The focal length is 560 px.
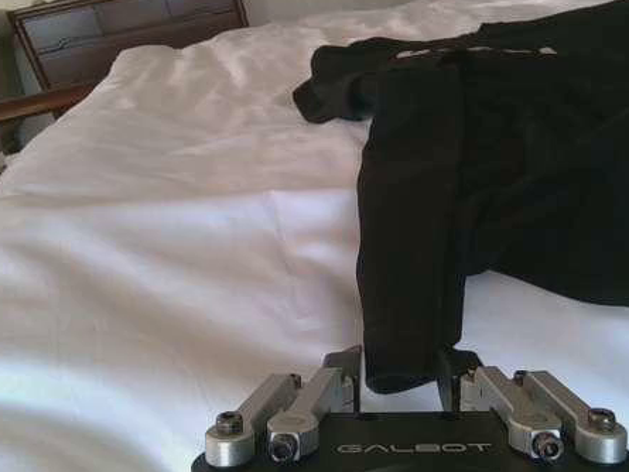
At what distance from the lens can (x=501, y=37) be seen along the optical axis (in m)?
0.666

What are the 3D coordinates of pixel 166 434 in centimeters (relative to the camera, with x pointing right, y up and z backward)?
(-5.5, -7.4, -21.3)

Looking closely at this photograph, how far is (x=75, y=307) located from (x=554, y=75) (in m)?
0.402

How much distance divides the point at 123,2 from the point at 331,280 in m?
3.057

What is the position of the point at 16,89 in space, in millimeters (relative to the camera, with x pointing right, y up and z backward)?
(-1522, 751, -2996)

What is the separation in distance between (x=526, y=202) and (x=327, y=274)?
0.107m

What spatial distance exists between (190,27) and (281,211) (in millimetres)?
2980

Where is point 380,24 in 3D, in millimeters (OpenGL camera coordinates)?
(133, 421, -1103)

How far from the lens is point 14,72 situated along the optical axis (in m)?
2.977

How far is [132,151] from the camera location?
48.4 centimetres

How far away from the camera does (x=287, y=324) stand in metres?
0.258

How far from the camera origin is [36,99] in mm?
1701

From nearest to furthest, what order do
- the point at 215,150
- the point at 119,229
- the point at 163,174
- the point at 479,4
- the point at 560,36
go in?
1. the point at 119,229
2. the point at 163,174
3. the point at 215,150
4. the point at 560,36
5. the point at 479,4

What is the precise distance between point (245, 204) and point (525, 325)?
0.544 ft

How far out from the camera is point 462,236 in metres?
0.264

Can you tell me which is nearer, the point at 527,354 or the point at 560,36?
the point at 527,354

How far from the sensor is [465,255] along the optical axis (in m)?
0.260

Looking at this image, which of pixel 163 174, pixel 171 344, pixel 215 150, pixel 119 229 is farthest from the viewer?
pixel 215 150

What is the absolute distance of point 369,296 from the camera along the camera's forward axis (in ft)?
0.805

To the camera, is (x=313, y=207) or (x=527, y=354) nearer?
(x=527, y=354)

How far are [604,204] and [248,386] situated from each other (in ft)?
0.637

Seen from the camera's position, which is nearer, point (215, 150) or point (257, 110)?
point (215, 150)

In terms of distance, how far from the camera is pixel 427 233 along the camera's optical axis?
0.267m
